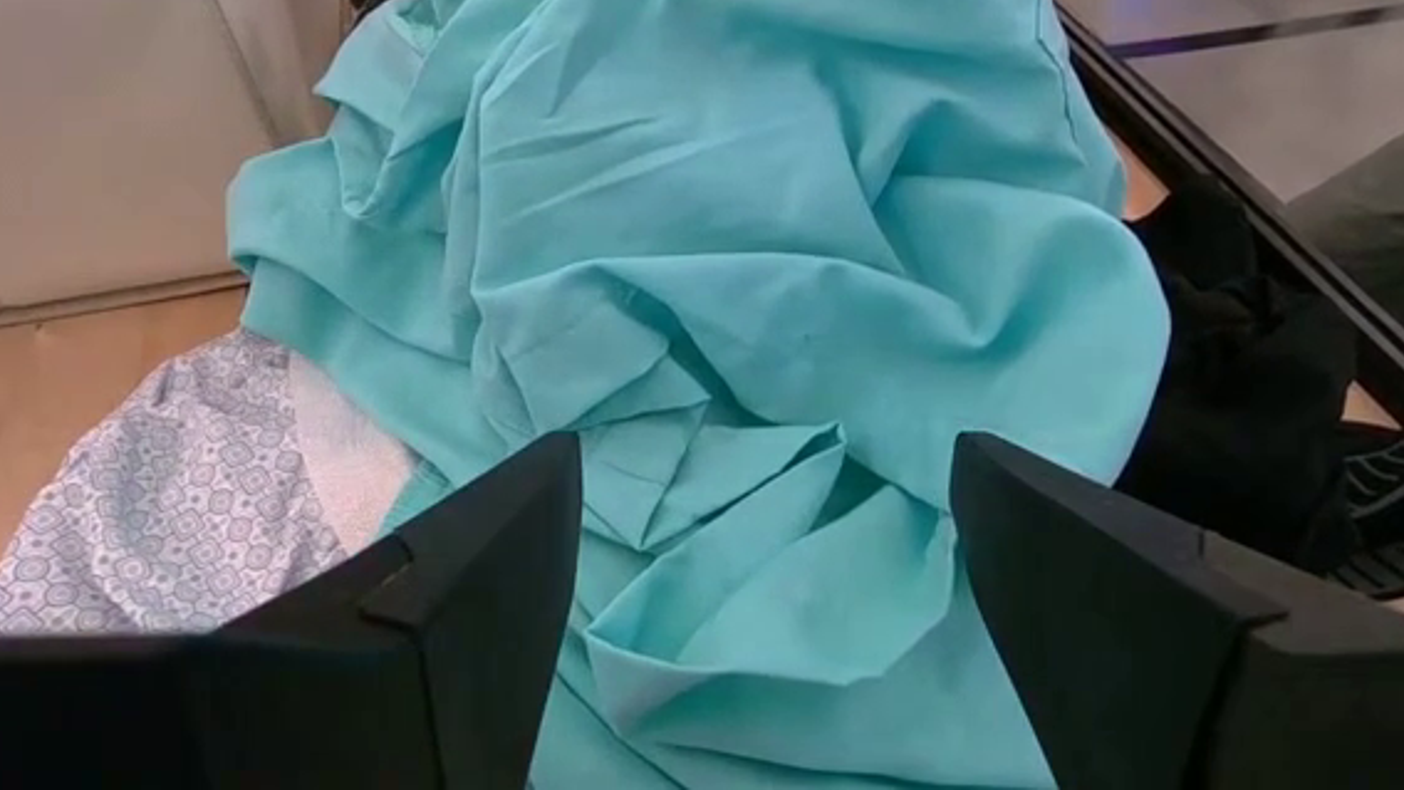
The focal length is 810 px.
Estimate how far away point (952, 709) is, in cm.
19.9
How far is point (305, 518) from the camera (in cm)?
24.0
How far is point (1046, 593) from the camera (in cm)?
8.3
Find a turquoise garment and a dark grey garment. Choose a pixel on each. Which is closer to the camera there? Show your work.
Turquoise garment: pixel (692, 211), depth ≈ 21.6 cm
Dark grey garment: pixel (1392, 219), depth ≈ 88.6 cm
Compare the depths: 21.6 < 88.6
Closer to the camera: turquoise garment
